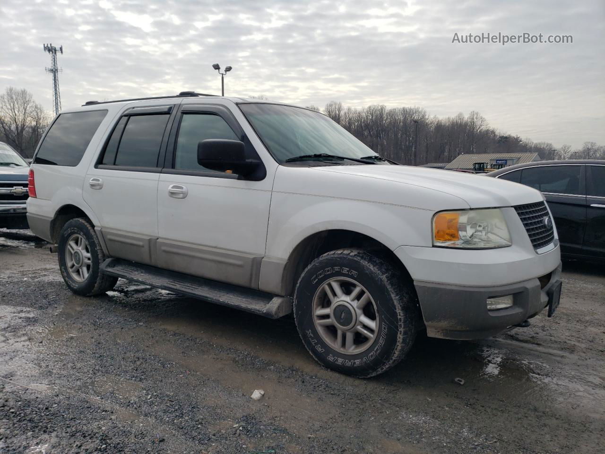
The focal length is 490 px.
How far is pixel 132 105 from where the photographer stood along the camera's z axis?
4957mm

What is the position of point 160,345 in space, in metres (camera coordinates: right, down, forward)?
(-1.14, 0.96, 3.95)

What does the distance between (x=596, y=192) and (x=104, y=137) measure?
20.9 feet

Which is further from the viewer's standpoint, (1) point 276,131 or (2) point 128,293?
(2) point 128,293

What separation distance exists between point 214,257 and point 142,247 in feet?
3.19

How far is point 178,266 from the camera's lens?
4199 millimetres

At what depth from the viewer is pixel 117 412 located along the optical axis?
2.84 meters

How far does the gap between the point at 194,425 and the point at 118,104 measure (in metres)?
3.63

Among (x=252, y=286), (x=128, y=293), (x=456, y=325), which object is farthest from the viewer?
(x=128, y=293)

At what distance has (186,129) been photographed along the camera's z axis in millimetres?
4344

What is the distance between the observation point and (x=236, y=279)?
12.5 ft

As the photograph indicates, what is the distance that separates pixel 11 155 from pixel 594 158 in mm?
10969

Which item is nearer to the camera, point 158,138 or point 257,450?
point 257,450

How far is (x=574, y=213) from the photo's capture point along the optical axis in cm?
679

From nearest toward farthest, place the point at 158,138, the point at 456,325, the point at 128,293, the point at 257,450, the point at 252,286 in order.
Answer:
the point at 257,450 → the point at 456,325 → the point at 252,286 → the point at 158,138 → the point at 128,293

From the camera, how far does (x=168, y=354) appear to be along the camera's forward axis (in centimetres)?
375

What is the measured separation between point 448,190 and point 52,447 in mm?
2623

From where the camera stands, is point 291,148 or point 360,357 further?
point 291,148

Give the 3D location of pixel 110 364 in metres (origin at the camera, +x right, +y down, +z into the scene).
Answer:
(-1.39, 1.00, 3.53)

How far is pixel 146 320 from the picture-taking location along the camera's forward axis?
4.61m

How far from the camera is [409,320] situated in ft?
10.1

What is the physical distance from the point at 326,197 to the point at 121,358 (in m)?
1.95

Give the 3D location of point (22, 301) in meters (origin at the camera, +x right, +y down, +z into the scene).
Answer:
(-2.95, 0.79, 5.15)
